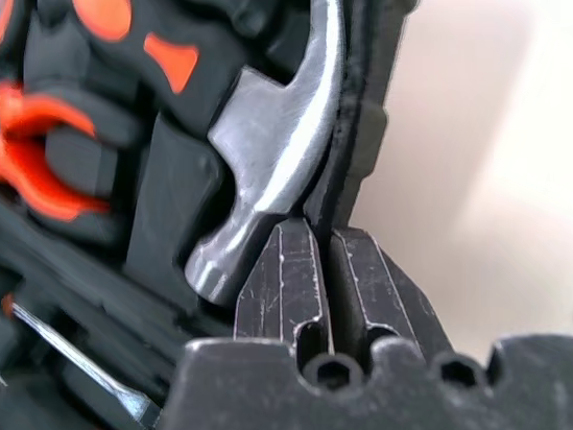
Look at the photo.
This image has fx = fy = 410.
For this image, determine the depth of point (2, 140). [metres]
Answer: 0.155m or so.
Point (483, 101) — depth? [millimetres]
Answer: 148mm, roughly.
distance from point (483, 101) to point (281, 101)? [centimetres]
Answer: My estimate is 8.8cm.
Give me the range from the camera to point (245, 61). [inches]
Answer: That's 4.4in.
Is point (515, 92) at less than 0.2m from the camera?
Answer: Yes
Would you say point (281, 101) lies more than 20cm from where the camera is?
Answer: No
